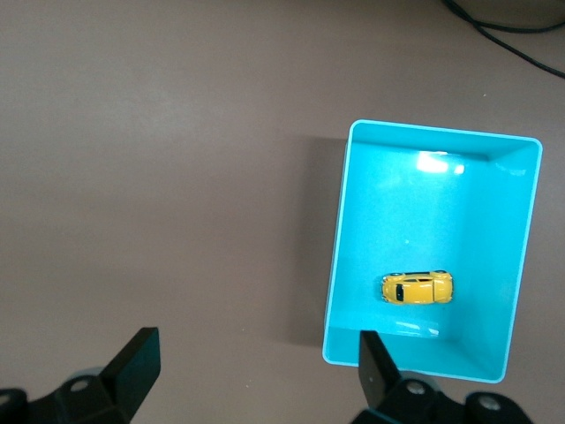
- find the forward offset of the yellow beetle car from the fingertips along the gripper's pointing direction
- Ignoring sideways offset, the yellow beetle car is ahead of the fingertips along the tool axis by 32.2 centimetres.
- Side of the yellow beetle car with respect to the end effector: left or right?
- Relative to the gripper, the yellow beetle car is on the right.
